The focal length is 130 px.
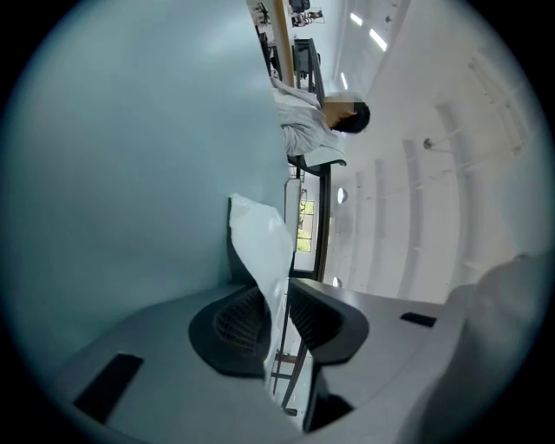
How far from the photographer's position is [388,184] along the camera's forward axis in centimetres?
336.9

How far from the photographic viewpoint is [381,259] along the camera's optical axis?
3.463 metres

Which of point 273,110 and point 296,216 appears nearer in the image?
point 273,110

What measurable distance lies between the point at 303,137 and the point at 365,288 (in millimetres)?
5549

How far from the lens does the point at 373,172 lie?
4049 millimetres

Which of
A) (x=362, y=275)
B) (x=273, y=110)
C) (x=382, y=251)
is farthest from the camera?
(x=362, y=275)

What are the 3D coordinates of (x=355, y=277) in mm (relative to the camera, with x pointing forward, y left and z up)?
(4707, -3287, -2451)

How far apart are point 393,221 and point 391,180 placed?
127.4cm

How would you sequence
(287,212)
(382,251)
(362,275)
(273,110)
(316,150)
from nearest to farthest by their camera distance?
(273,110), (287,212), (316,150), (382,251), (362,275)

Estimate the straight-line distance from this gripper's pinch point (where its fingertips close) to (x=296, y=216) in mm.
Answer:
360

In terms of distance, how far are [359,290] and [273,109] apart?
6.041 meters

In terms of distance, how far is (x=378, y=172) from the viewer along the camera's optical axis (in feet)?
12.360

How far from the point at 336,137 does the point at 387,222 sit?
416.0cm

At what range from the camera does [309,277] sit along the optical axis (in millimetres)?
907

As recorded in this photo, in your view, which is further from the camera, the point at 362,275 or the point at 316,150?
the point at 362,275

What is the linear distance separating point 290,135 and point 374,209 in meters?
4.936

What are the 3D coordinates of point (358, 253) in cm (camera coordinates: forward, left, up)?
(475.3, -337.0, -141.0)

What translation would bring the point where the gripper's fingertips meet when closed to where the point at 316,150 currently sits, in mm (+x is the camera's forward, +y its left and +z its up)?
(592, -227, 461)

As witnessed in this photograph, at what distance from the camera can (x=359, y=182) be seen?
491.4cm

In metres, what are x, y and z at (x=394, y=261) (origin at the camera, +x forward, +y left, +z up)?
(2.946, -3.430, -1.230)

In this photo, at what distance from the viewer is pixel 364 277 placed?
415.9cm

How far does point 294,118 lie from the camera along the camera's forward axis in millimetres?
508

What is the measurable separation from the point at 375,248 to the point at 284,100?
504.5 cm

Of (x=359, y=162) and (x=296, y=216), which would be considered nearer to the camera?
(x=296, y=216)

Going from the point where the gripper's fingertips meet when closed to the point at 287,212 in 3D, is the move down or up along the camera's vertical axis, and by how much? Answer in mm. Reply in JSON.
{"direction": "up", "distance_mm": 76}

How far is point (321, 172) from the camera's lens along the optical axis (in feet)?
2.467
